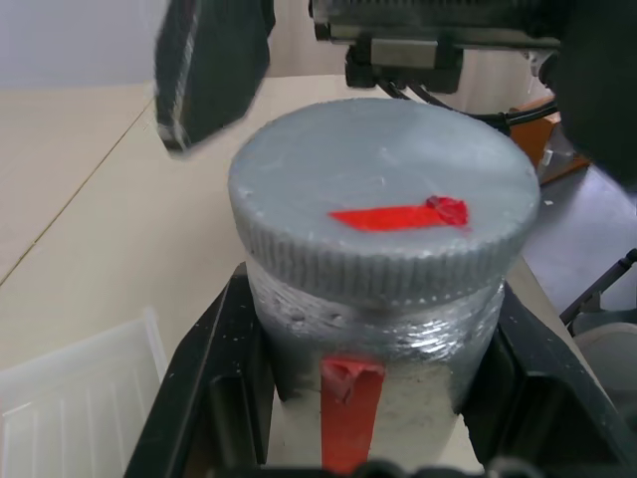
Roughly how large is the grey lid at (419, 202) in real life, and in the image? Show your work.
True span ≈ 4.4 cm
Opposite edges: (231, 202), (537, 202)
Span in pixels = 537 - 231 = 306 px
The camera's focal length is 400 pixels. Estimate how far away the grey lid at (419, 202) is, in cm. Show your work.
Distance from the camera = focal length * true span / span in pixels = 400 * 4.4 / 306 = 5.8 cm
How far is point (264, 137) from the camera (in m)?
0.064
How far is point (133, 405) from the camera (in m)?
0.212
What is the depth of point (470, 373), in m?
0.066
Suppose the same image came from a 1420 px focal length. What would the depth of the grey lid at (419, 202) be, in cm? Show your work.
Distance from the camera = focal length * true span / span in pixels = 1420 * 4.4 / 306 = 20.4 cm
